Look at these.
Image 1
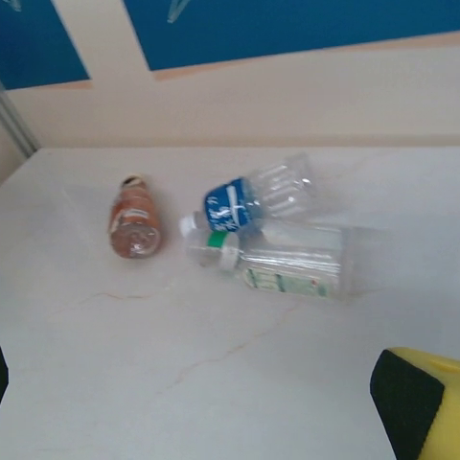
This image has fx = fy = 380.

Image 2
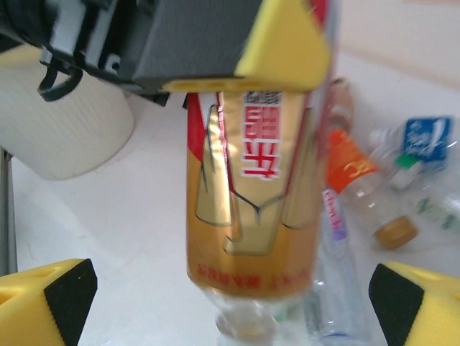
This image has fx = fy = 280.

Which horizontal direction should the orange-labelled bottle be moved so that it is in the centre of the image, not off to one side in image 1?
right
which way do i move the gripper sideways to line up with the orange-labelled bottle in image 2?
right
